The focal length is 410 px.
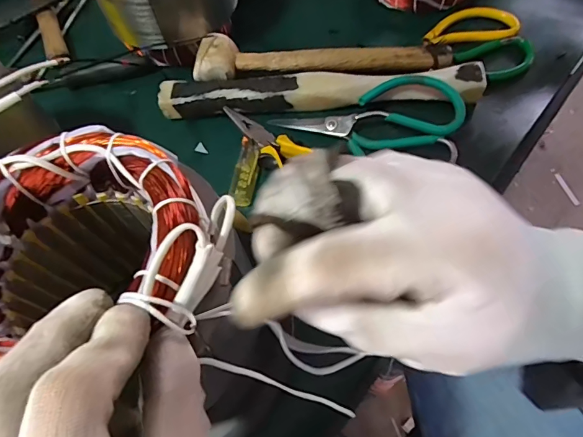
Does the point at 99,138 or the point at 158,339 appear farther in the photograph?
the point at 99,138

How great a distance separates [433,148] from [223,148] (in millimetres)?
207

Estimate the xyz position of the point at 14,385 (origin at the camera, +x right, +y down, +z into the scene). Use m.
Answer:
(-0.086, 0.052, 0.129)

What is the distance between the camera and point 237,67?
0.447 meters

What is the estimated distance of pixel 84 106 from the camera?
18.70 inches

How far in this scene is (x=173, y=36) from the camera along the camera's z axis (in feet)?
1.480

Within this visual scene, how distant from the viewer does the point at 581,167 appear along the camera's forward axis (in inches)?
49.94

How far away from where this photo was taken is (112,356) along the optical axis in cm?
13.5

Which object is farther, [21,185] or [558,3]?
[558,3]

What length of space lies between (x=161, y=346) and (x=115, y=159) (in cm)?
10.0

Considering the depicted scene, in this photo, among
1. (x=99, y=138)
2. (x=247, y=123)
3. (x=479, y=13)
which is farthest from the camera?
(x=479, y=13)

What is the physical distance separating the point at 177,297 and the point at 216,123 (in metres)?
0.301

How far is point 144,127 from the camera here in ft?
1.464

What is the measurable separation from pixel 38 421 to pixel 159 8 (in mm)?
413

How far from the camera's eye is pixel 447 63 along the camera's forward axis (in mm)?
425

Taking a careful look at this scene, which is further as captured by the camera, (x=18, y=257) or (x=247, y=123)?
(x=247, y=123)

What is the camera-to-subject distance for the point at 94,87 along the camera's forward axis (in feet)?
1.617

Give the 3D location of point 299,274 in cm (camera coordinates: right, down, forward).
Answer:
(0.3, 1.8, 13.5)

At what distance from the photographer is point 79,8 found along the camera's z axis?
1.812ft

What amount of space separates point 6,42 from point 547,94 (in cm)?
64.0

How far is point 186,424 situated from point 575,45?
20.93 inches

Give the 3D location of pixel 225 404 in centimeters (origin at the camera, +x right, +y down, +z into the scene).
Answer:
(-4.7, 13.4, 29.8)

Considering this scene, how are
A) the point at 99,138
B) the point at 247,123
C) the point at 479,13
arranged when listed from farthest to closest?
the point at 479,13 > the point at 247,123 > the point at 99,138
